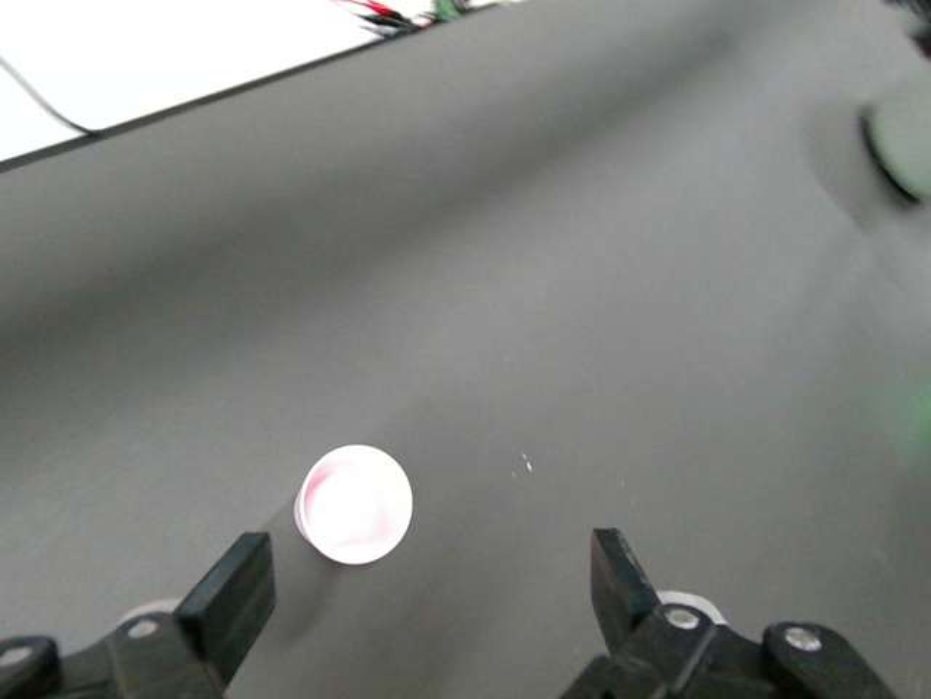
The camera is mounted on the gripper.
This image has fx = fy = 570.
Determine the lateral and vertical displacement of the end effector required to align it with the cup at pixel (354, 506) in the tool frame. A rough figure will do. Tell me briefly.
Move 8 cm left and 7 cm down.
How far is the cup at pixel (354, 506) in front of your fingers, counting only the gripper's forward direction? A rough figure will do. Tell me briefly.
Something like 25 cm.
